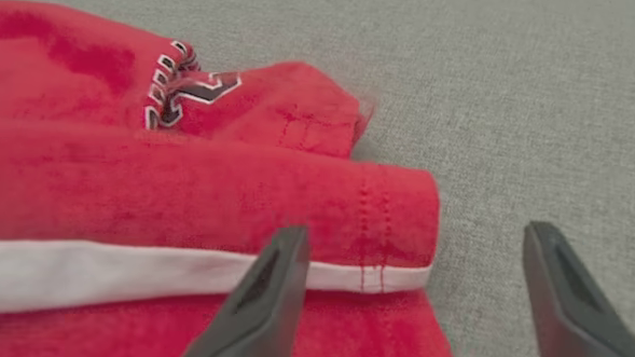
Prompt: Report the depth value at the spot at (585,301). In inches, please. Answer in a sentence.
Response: The spot at (585,301) lies at roughly 3.2 in from the camera.

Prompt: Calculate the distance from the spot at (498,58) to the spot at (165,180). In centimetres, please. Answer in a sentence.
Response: A string stretched from the spot at (498,58) to the spot at (165,180) would measure 15.4 cm.

